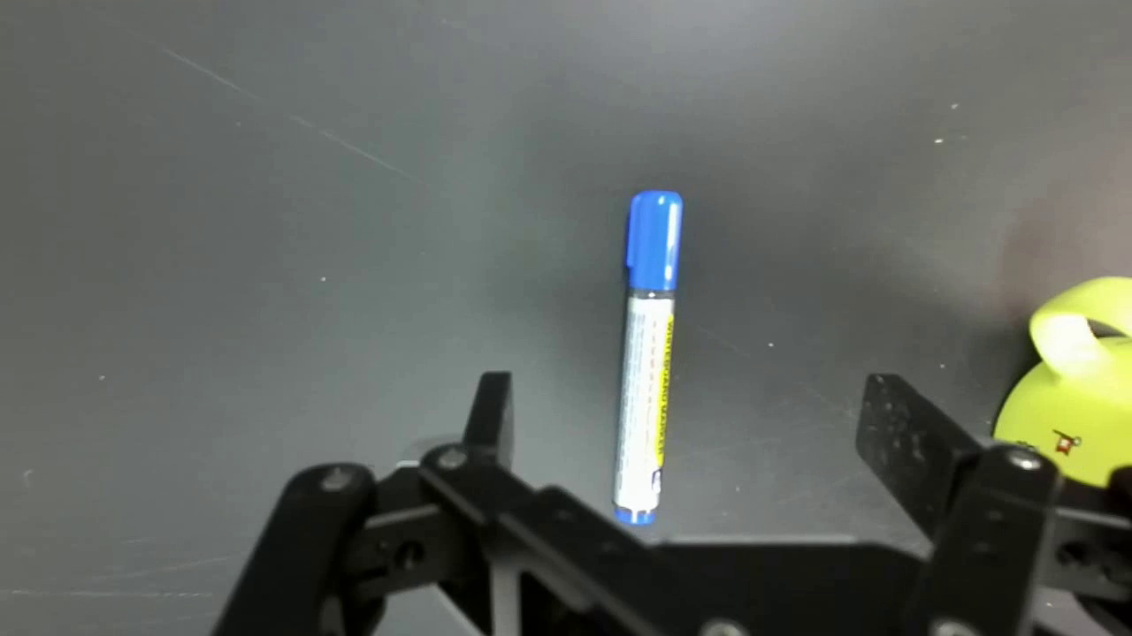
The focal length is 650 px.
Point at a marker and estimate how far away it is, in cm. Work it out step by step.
Location: (650, 371)
Endpoints: (623, 356), (670, 360)
Apparent span = √((670 - 623)² + (360 - 356)²) = 47 px
True span ≈ 1.8 cm
Distance from the camera = focal length · true span / apparent span = 650 · 1.8 / 47 = 24.9 cm
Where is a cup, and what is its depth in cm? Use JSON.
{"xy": [1074, 414], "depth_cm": 21.7}
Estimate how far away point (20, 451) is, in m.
0.294
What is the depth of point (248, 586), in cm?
8.5
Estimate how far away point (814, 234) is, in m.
0.248
